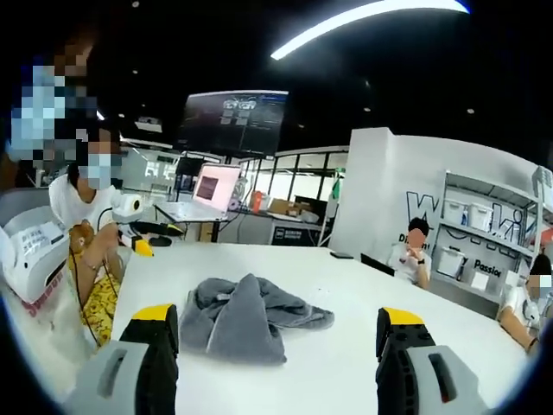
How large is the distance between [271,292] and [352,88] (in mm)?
3068

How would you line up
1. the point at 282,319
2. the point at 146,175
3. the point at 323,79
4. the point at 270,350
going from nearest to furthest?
the point at 270,350 < the point at 282,319 < the point at 323,79 < the point at 146,175

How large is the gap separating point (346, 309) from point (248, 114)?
0.885 meters

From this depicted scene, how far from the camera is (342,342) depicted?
323mm

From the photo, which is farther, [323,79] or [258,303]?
[323,79]

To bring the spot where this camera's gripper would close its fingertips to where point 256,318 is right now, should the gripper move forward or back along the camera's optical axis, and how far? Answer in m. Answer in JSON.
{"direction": "forward", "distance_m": 0.134}

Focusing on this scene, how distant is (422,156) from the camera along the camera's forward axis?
210.3cm

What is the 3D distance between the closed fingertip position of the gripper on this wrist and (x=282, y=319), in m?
0.244

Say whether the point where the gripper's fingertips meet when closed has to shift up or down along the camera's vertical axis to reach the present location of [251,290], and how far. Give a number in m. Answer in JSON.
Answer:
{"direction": "down", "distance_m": 0.065}

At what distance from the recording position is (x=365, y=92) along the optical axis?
2039 millimetres

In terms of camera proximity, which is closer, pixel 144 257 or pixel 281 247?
pixel 144 257

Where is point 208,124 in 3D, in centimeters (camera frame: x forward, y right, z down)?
(78.0, -35.0, -49.6)

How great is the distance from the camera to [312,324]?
36.1 cm

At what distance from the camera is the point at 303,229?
2.748 metres

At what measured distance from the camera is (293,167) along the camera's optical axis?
192.80 inches

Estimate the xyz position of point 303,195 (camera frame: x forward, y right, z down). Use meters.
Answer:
(4.484, 0.648, -0.666)

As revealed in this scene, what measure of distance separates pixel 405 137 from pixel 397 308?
122.53 inches

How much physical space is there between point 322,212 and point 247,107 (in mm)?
2537

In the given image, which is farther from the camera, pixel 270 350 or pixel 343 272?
pixel 343 272

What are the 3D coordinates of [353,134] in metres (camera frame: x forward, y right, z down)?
(2.877, 1.409, -1.633)

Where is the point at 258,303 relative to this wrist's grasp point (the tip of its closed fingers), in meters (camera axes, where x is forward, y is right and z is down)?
(0.156, -0.043, 0.080)

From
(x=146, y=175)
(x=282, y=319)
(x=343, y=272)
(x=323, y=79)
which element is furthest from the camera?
(x=146, y=175)

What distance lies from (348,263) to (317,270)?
12.87 inches

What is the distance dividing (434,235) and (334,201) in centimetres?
162.3

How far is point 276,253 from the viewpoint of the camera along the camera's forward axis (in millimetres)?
906

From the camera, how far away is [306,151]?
4.479 m

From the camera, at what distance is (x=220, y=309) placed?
273 millimetres
